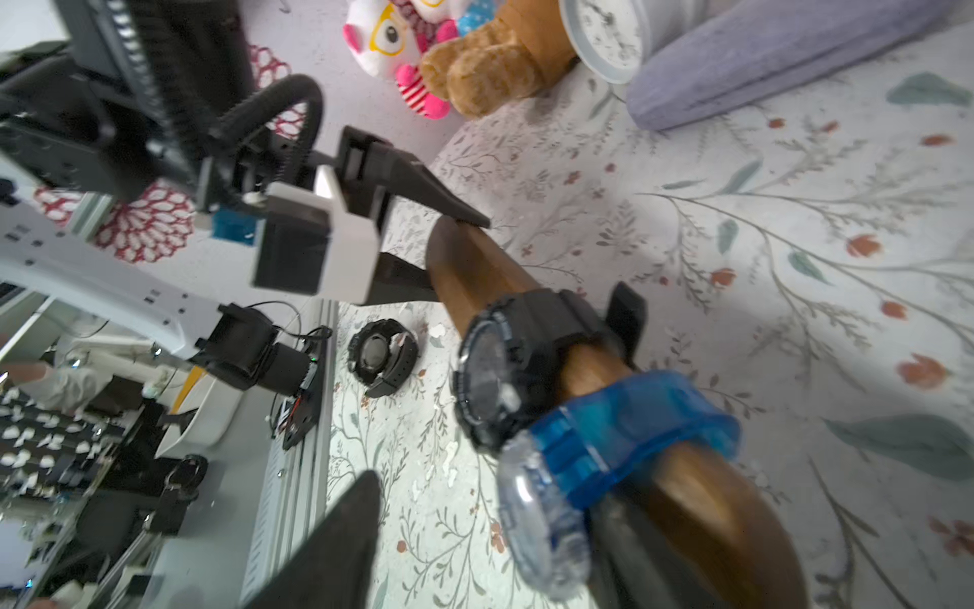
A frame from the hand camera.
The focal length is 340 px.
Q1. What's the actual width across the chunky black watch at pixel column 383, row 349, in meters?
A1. 0.071 m

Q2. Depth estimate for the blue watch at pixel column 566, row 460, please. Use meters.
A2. 0.080 m

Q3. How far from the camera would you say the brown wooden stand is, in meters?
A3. 0.074 m

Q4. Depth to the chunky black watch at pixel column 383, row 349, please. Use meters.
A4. 0.384 m

